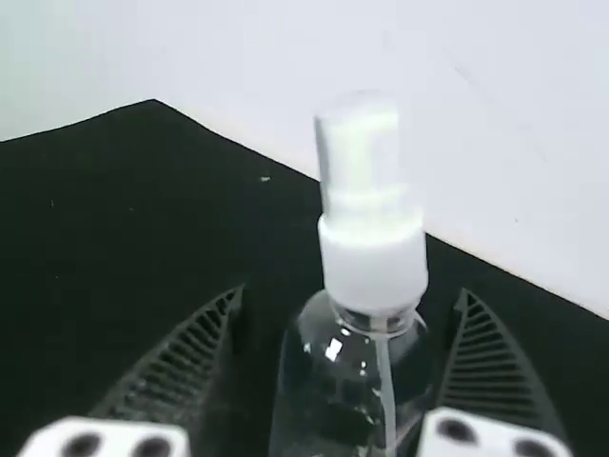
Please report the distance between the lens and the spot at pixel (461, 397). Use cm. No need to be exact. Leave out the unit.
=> 9
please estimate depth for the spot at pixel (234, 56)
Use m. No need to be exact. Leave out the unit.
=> 0.33
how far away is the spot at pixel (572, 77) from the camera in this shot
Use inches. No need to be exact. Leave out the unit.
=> 9
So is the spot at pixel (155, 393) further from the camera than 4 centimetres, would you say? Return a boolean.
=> true
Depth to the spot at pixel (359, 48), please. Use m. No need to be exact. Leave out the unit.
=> 0.28
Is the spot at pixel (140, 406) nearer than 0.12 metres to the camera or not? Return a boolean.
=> true
